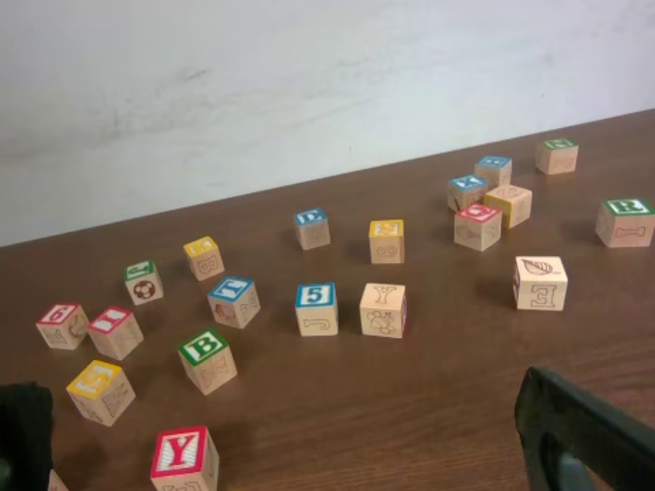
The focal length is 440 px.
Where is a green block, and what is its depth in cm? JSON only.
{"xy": [208, 343], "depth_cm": 32.5}
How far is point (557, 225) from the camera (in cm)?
41.9
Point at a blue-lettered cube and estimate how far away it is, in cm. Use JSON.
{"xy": [317, 295], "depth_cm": 35.0}
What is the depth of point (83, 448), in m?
0.303
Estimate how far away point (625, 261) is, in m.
0.358
